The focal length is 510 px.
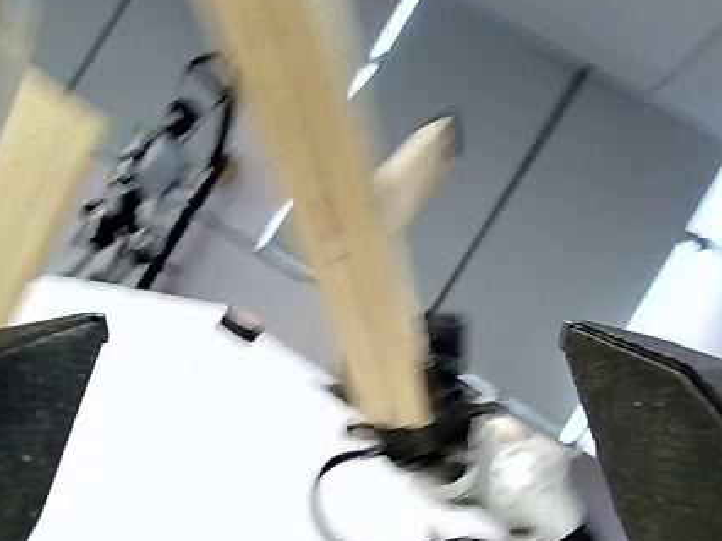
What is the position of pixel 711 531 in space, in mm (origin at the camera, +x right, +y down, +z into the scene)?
(39, 29, 58)

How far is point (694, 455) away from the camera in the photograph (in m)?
0.062

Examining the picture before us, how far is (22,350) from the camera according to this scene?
0.222ft

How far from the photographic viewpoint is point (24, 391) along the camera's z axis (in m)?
0.069

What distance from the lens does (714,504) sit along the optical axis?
2.27 inches

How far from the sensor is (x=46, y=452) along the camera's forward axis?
0.076 meters

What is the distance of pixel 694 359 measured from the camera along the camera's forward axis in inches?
2.73

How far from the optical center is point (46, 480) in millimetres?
76

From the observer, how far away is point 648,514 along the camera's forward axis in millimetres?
70

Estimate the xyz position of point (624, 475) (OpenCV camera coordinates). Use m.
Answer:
(0.039, 0.031, 0.077)

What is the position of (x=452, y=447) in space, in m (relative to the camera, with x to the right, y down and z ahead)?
(0.056, 0.109, 0.314)

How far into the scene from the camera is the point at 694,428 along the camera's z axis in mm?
63
